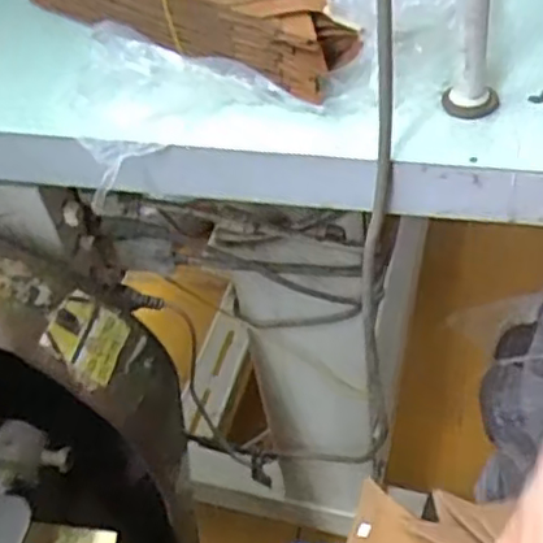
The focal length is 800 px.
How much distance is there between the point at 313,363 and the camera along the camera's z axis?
2.416 ft

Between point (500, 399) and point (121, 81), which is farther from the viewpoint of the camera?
point (500, 399)

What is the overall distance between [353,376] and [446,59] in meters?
0.368

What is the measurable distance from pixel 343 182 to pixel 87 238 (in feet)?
0.710

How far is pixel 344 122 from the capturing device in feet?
1.427

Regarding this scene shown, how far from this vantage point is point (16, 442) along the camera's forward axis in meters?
0.506

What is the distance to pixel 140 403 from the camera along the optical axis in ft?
1.745

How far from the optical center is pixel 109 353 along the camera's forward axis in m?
0.511

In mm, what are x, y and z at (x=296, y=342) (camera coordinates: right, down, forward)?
(23, 64, 718)

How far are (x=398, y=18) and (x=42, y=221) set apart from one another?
0.260 m

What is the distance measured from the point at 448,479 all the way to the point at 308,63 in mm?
879

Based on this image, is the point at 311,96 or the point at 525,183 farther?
the point at 311,96

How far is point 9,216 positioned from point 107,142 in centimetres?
12.5

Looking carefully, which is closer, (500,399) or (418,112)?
(418,112)

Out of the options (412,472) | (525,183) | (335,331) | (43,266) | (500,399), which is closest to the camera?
(525,183)

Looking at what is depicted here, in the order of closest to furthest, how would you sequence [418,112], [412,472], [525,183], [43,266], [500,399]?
[525,183], [418,112], [43,266], [500,399], [412,472]

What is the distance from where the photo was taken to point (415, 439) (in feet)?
3.770

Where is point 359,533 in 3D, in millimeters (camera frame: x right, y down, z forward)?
(50, 149, 454)

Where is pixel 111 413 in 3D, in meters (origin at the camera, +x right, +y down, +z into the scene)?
(-0.100, 0.089, 0.506)

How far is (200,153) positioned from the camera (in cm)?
43.5

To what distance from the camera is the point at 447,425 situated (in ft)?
3.760

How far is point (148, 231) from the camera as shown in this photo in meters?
0.576

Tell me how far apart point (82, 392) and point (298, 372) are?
29.9 cm
